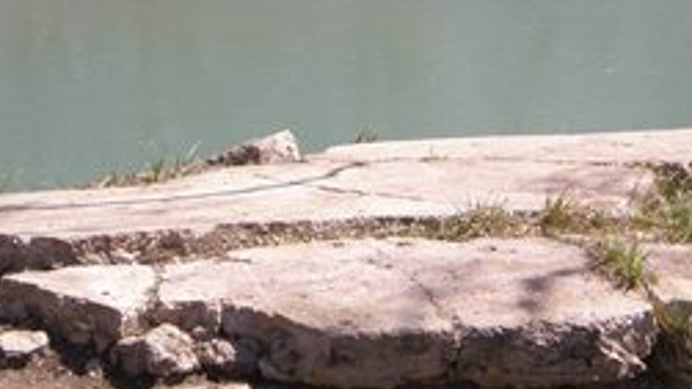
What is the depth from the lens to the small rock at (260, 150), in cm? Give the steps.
Opposite edges: (207, 162), (302, 153)
Physical span across the line of sight ~ 27.2 cm
Apparent span = sqrt((302 - 207)**2 + (162 - 153)**2) = 95 px
Focal length ~ 2050 px
Depth = focal length * physical span / apparent span = 2050 * 27.2 / 95 = 586.9 cm
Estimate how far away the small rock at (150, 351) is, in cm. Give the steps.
Opposite edges: (110, 356), (200, 357)
Physical span across the line of sight ~ 17.5 cm
Apparent span = sqrt((200 - 110)**2 + (357 - 356)**2) = 90 px
Depth = focal length * physical span / apparent span = 2050 * 17.5 / 90 = 398.6 cm
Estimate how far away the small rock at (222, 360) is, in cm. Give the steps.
Opposite edges: (196, 353), (256, 360)
Physical span across the line of sight ~ 11.9 cm
Apparent span = sqrt((256 - 196)**2 + (360 - 353)**2) = 60 px
Depth = focal length * physical span / apparent span = 2050 * 11.9 / 60 = 406.6 cm
